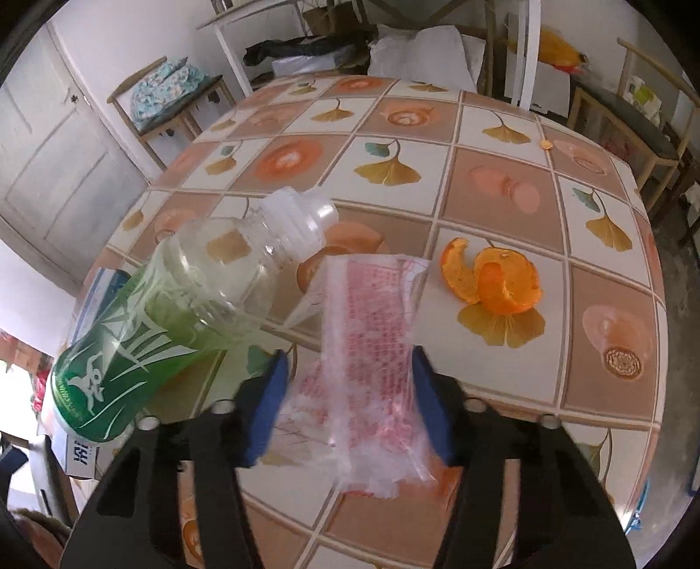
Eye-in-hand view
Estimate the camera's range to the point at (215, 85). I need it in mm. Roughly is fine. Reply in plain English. Roughly 894 mm from the viewpoint.
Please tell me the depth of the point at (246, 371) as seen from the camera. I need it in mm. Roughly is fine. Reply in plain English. The depth is 145 mm.
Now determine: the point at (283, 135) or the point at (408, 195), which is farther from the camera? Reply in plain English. I'd go with the point at (283, 135).
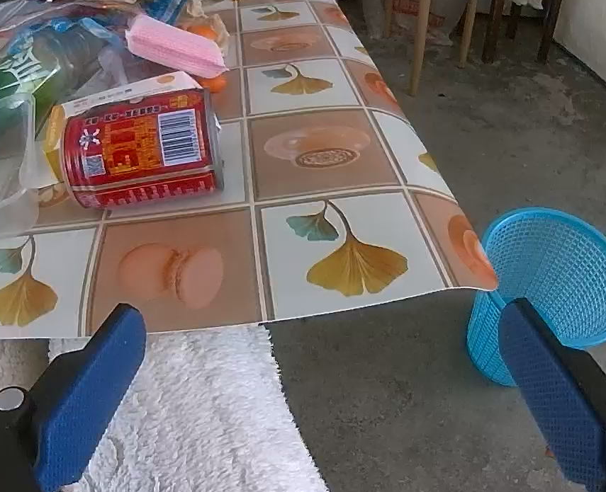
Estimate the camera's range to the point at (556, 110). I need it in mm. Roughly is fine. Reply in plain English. Roughly 1212 mm from the viewpoint.
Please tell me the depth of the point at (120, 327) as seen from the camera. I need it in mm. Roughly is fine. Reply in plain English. The depth is 101 mm.
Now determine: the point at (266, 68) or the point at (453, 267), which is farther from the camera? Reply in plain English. I'd go with the point at (266, 68).
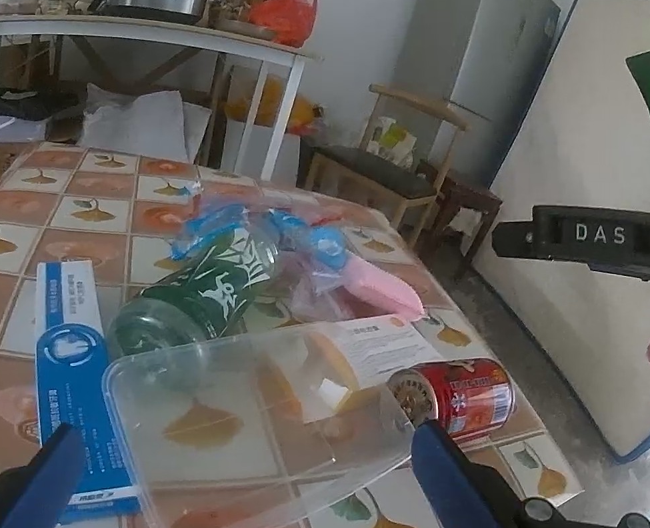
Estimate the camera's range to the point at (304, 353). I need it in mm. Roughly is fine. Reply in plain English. Roughly 300 mm from the viewpoint.
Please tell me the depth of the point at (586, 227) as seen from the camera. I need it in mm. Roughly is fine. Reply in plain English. The depth is 140 mm.
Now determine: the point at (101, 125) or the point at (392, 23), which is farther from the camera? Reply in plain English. I'd go with the point at (392, 23).
